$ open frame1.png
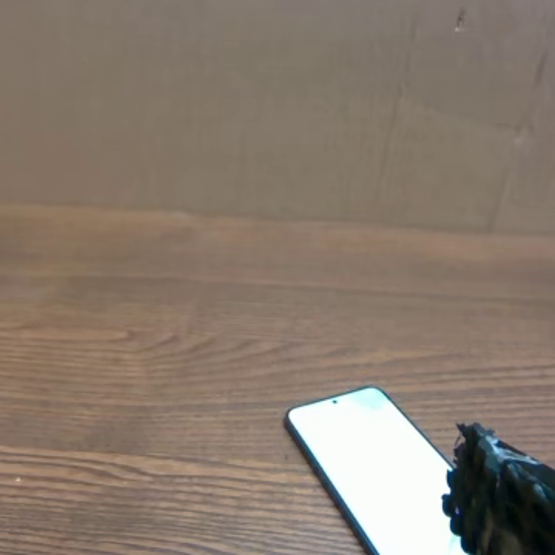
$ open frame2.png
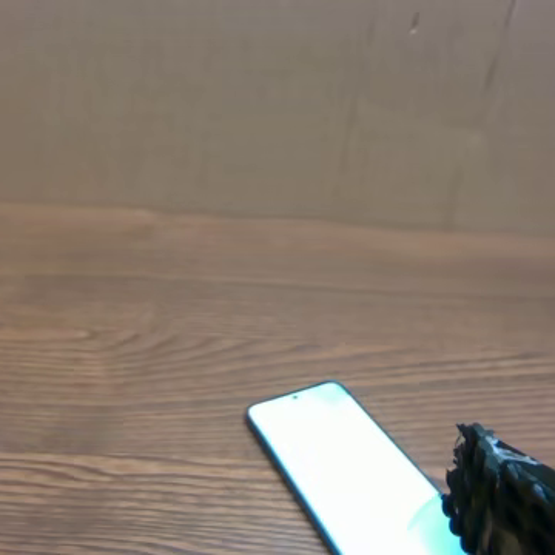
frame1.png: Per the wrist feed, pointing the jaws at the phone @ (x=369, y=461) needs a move down.
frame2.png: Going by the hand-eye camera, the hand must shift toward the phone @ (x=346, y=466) down.
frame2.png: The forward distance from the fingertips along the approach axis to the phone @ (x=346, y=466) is 14.3cm.
